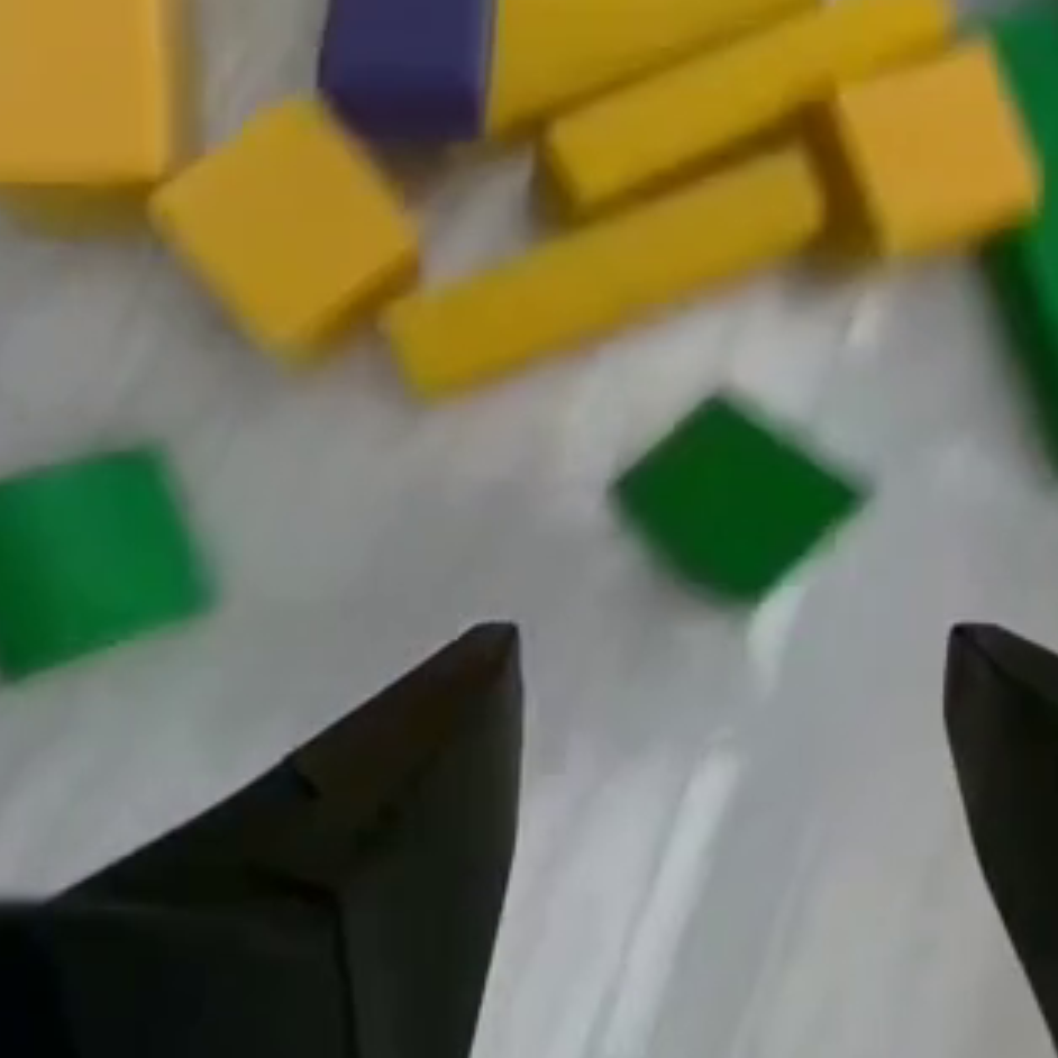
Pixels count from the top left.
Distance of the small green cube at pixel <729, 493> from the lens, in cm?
18.9
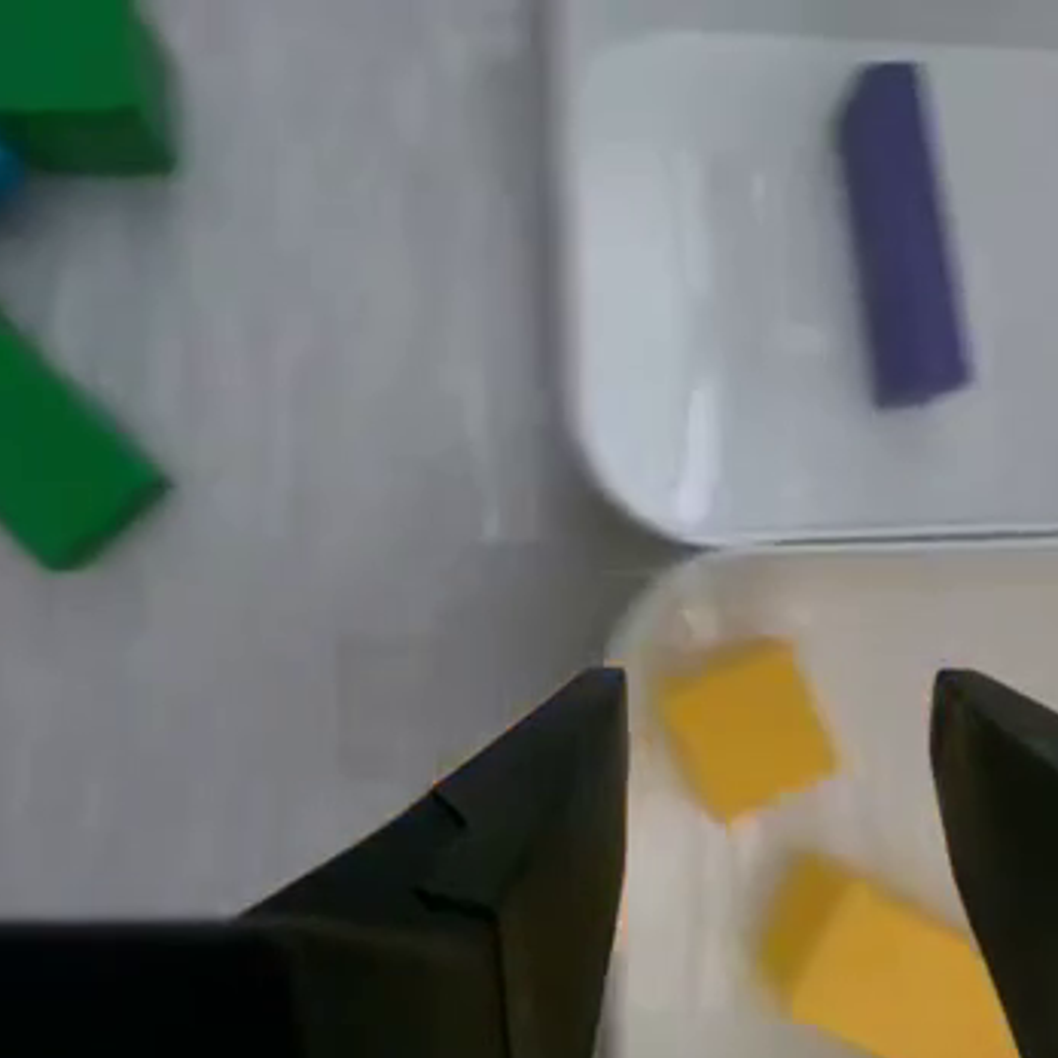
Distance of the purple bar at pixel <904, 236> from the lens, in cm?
23.4
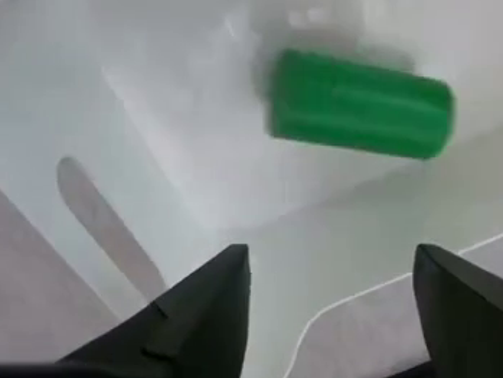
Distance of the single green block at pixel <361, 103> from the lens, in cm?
16.5
